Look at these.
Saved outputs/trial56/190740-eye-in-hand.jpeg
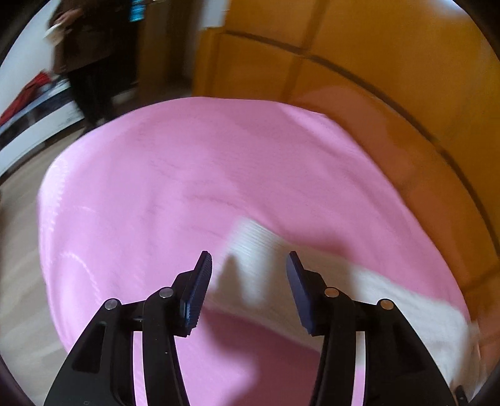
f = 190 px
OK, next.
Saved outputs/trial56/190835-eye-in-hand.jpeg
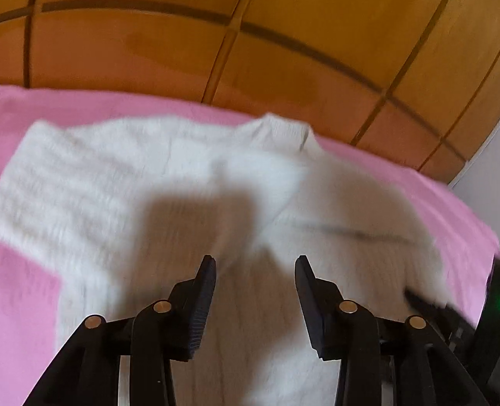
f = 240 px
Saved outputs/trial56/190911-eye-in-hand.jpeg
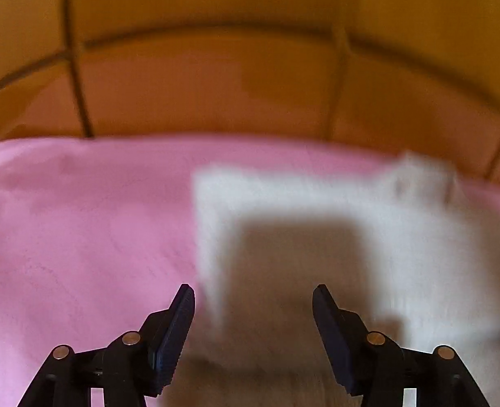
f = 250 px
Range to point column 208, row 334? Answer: Looks like 12.7 cm.
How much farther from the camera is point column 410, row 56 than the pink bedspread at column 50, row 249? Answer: Estimated 9.1 cm.
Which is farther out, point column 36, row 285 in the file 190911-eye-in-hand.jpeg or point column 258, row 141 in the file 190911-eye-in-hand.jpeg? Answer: I think point column 258, row 141 in the file 190911-eye-in-hand.jpeg.
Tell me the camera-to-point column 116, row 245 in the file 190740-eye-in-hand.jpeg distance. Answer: Roughly 14.2 cm from the viewpoint.
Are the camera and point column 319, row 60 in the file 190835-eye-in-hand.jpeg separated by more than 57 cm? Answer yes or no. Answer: no
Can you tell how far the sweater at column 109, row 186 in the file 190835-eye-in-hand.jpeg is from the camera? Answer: Looks like 16.5 cm.
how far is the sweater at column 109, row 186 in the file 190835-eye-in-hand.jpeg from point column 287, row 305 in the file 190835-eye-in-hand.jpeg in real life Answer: The distance is about 16.7 cm.
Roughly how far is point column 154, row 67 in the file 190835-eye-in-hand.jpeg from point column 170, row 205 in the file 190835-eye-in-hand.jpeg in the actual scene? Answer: ~31.5 cm
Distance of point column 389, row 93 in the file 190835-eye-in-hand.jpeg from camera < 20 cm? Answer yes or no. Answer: no
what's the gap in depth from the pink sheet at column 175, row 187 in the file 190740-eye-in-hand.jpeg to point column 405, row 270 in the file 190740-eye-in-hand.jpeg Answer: Estimated 3.0 cm.
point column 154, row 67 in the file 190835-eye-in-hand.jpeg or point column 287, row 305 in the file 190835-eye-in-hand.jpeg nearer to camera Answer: Point column 287, row 305 in the file 190835-eye-in-hand.jpeg is closest.
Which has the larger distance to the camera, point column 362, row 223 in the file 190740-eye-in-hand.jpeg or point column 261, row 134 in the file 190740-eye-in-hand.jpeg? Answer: Point column 261, row 134 in the file 190740-eye-in-hand.jpeg, I'd say.
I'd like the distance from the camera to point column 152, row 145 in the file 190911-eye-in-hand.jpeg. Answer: I'd estimate 30.6 cm.
